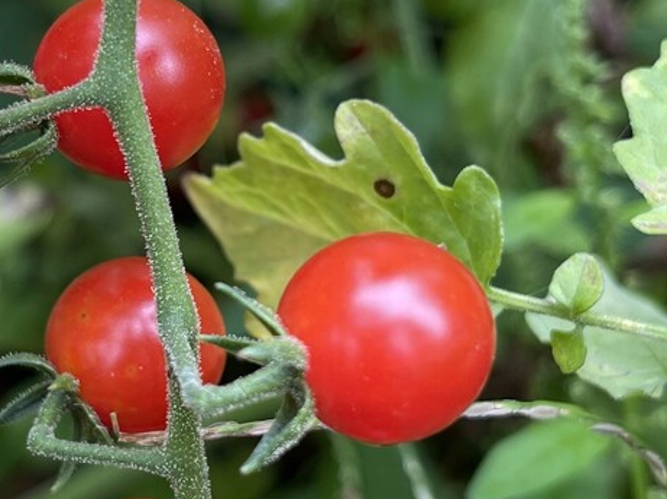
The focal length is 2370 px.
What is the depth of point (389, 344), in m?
0.15
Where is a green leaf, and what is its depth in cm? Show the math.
Position in the image: (340, 198)
Opposite edges: (193, 198), (496, 195)
Size in pixels = sqrt((496 - 193)^2 + (198 - 195)^2) = 303 px
Actual size ≈ 2.2 cm
Depth = focal length * actual size / size in pixels = 2370 * 2.2 / 303 = 17.2 cm
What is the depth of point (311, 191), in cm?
17.4
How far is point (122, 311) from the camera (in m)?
0.16
